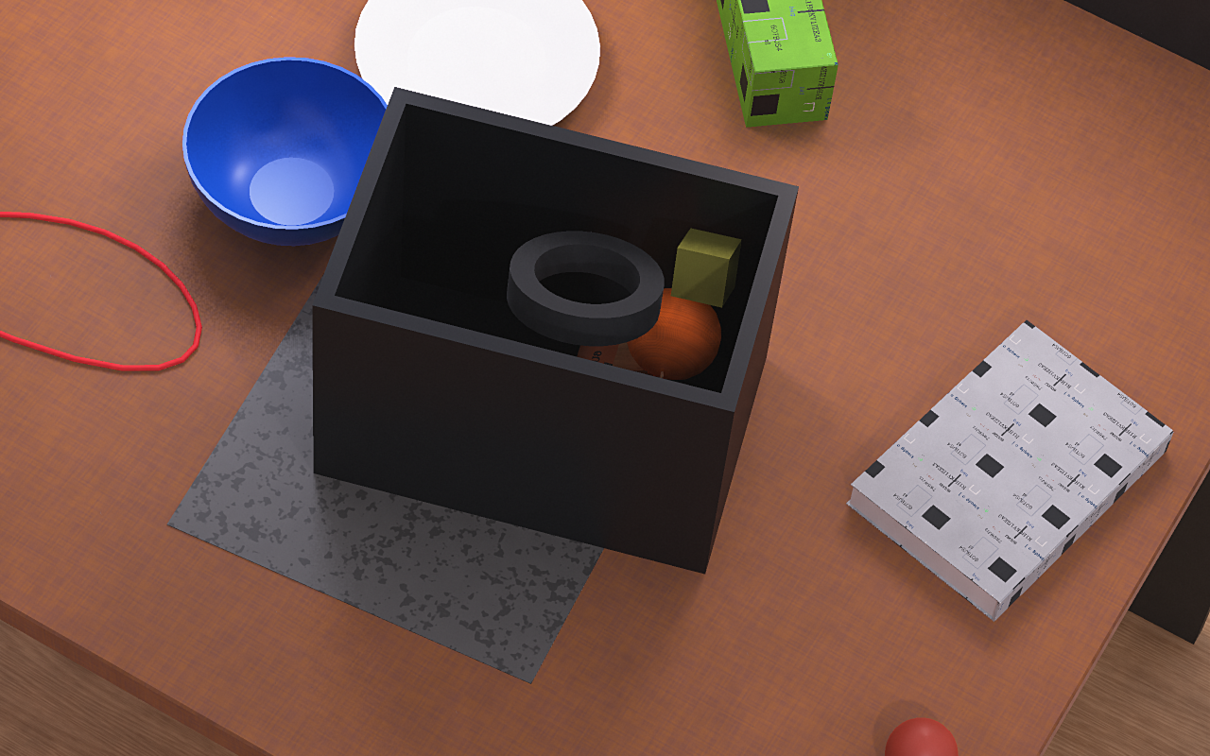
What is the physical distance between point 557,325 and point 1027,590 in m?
0.415

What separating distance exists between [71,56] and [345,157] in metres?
0.244

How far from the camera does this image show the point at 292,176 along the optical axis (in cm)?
271.5

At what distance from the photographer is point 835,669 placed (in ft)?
8.237

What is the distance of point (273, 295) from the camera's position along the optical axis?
2658mm

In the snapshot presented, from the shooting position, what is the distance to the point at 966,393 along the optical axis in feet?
8.586

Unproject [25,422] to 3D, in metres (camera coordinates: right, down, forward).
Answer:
(-0.431, 0.033, 2.580)

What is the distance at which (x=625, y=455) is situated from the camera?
2.443 m

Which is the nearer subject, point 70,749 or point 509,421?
point 509,421

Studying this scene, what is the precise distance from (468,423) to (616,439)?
0.363 ft

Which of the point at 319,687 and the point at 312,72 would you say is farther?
the point at 312,72

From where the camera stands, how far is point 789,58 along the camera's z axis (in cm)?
272.8

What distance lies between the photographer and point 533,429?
8.023 feet

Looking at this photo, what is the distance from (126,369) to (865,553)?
57.1cm

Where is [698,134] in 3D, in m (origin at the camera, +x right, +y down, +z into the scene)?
(0.074, -0.194, 2.771)

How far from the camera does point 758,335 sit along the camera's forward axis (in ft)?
7.974

